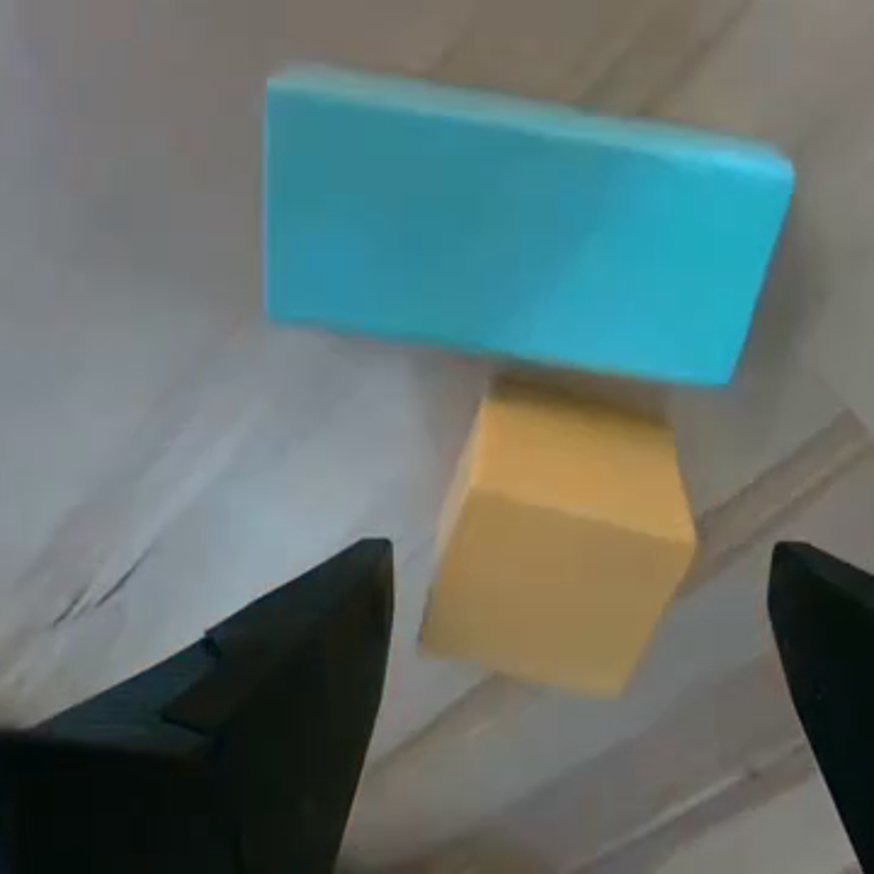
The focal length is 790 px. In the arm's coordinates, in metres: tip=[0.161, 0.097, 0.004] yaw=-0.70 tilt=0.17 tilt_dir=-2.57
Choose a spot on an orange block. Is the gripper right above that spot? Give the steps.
Orange block: pixel (557, 540)
Going straight down, the gripper lands at: (597, 581)
Gap right in the picture ≈ -0.005 m
Gap up in the picture ≈ 0.013 m
Picture right, in the arm's axes = (cos(yaw), sin(yaw)) = (cos(-0.70), sin(-0.70)) = (0.765, -0.644)
Picture up, in the arm's axes = (-sin(yaw), cos(yaw)) = (0.644, 0.765)
Move = gap right × picture right + gap up × picture up = -0.005 × (0.765, -0.644) + 0.013 × (0.644, 0.765) = (0.005, 0.013) m
New position = tip + move = (0.161, 0.097) + (0.005, 0.013) = (0.166, 0.110) m
Length of the move = √(0.005² + 0.013²) = 0.014 m
Lined up (within 0.02 m)? 0.014 < 0.02, so yes
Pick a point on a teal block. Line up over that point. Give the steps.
Teal block: pixel (520, 229)
Going straight down, the gripper lands at: (597, 581)
Gap right in the picture ≈ -0.010 m
Gap up in the picture ≈ 0.048 m
Picture right, in the arm's axes = (cos(yaw), sin(yaw)) = (cos(-0.70), sin(-0.70)) = (0.765, -0.644)
Picture up, in the arm's axes = (-sin(yaw), cos(yaw)) = (0.644, 0.765)
Move = gap right × picture right + gap up × picture up = -0.010 × (0.765, -0.644) + 0.048 × (0.644, 0.765) = (0.023, 0.043) m
New position = tip + move = (0.161, 0.097) + (0.023, 0.043) = (0.184, 0.140) m
Length of the move = √(0.023² + 0.043²) = 0.049 m
Lined up already (within 0.02 m)? 0.049 ≥ 0.02, so no
